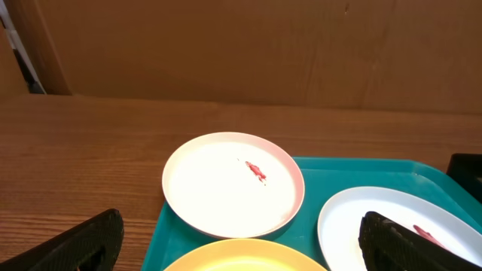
Query: How much more must the gripper move forward for its fingers to be level with the white plate located at 220,198 in centimetres? Roughly is fine.
Result: 18
Query: What left-right shift would put the TCP in line with the white plate located at 220,198 in centimetres? Roughly is fine.
Result: 3 to the left
